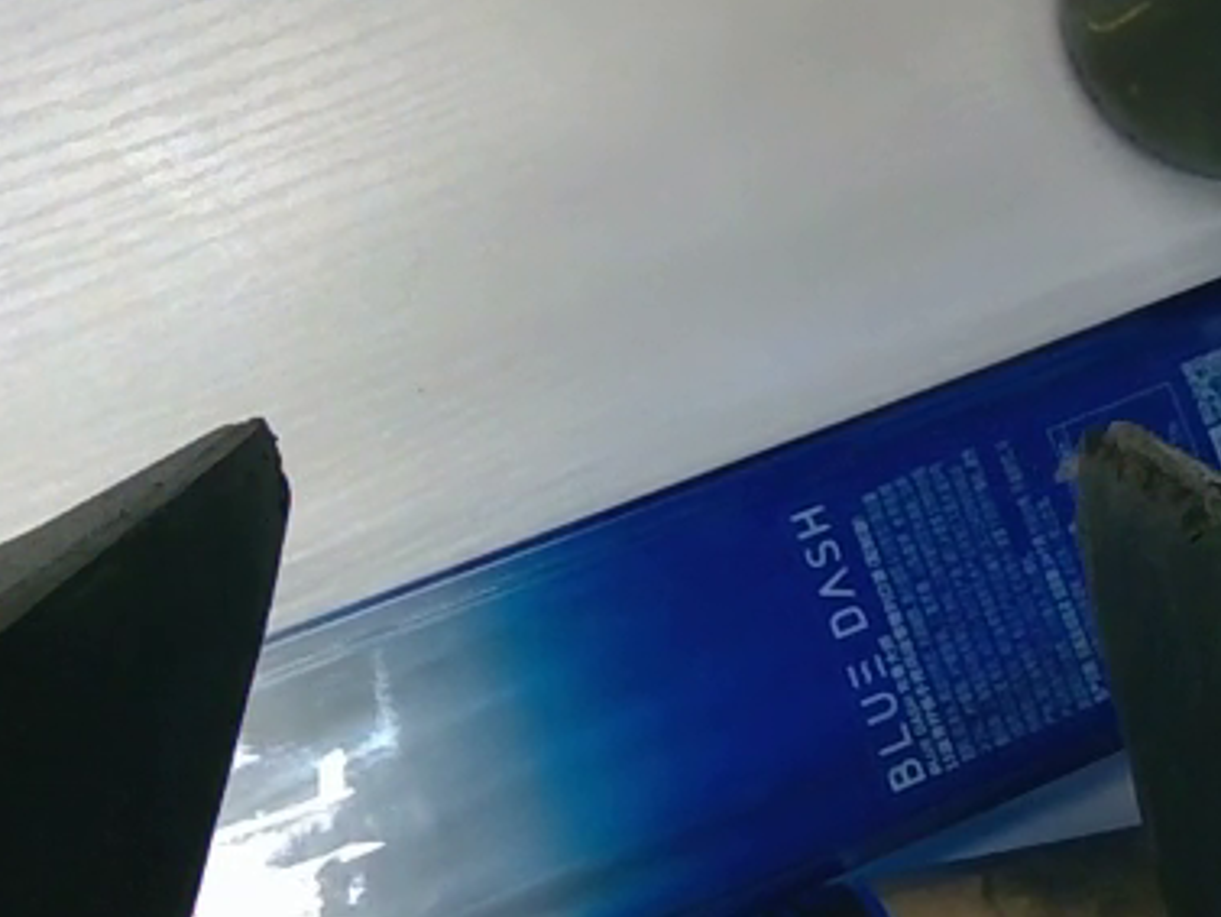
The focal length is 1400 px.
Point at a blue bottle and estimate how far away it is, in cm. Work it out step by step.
Pixel: (1008, 614)
Opposite edges: (802, 439), (948, 827)
Apparent span = √((948 − 802)² + (827 − 439)²) = 415 px
Physical span ≈ 5.9 cm
Depth = focal length × physical span / apparent span = 1400 × 5.9 / 415 = 19.9 cm
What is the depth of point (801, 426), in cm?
26.5
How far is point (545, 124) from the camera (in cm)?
26.7
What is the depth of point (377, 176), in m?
0.261
